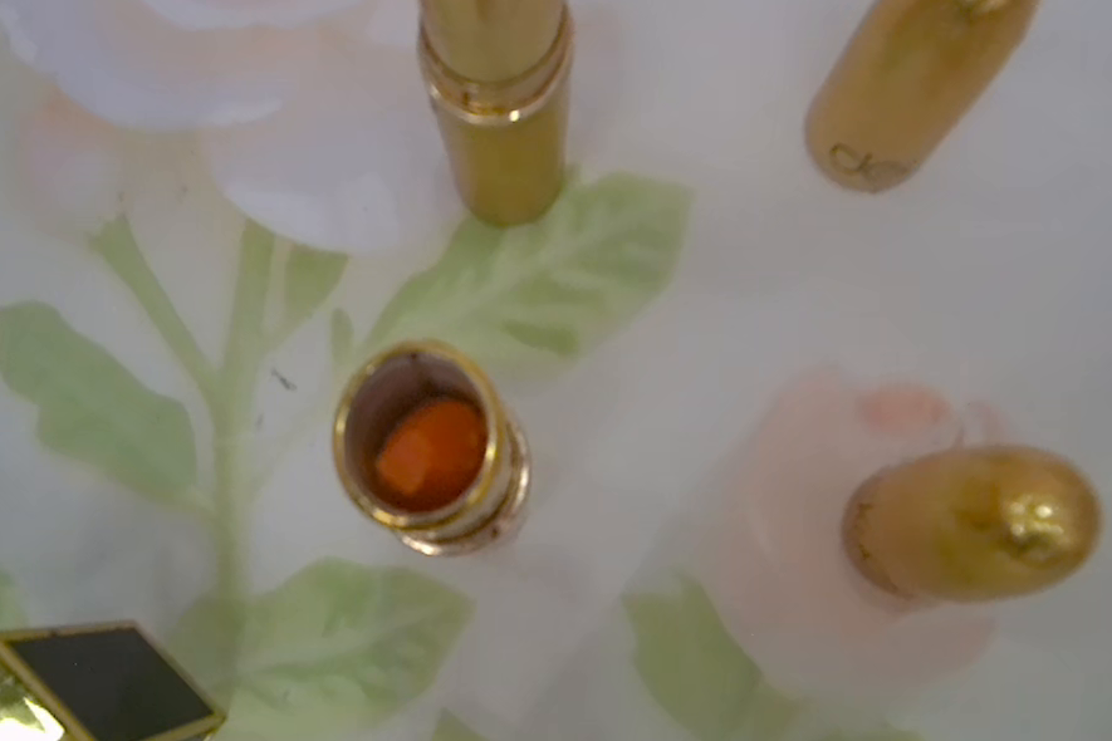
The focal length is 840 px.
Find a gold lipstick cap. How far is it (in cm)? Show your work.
Position in the image: (934, 40)
Opposite edges: (872, 6), (984, 89)
Size in pixels = √((984 - 872)² + (89 - 6)²) = 139 px
Actual size ≈ 1.7 cm
Depth = focal length × actual size / size in pixels = 840 × 1.7 / 139 = 10.3 cm
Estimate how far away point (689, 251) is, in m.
0.135
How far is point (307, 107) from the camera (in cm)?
14.3
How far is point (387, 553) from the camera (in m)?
0.136
